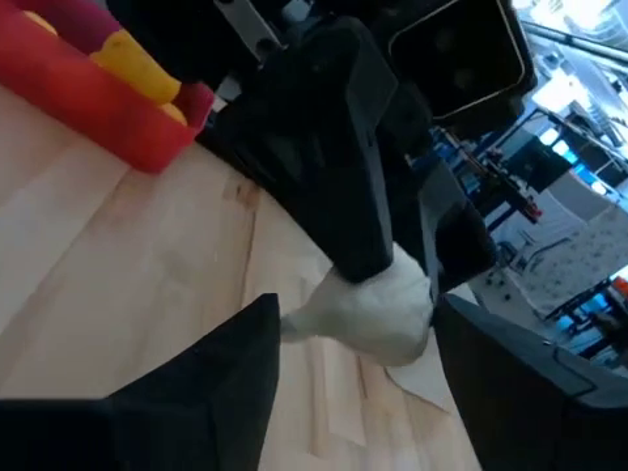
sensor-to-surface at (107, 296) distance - 28.4 centimeters
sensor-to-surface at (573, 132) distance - 438.9 centimeters
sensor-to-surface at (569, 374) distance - 6.3 centimeters
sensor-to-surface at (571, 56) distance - 437.3 centimeters
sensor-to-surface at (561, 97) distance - 446.4 centimeters
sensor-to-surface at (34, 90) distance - 35.6 centimeters
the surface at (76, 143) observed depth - 36.6 centimeters
